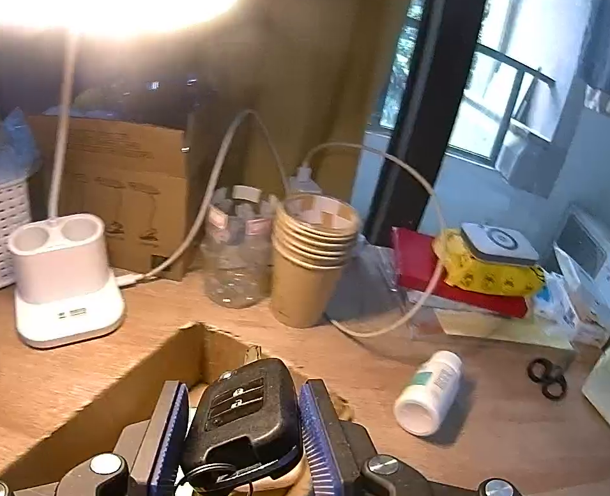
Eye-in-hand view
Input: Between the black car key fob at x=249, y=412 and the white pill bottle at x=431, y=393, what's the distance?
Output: 22.3 cm
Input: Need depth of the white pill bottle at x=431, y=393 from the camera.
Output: 28.4 cm
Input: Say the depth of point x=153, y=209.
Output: 34.7 cm
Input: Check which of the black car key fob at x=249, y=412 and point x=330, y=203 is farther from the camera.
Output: point x=330, y=203
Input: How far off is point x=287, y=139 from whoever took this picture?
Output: 44.7 cm
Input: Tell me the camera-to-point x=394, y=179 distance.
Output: 58.4 cm
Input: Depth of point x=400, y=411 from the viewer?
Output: 29.4 cm
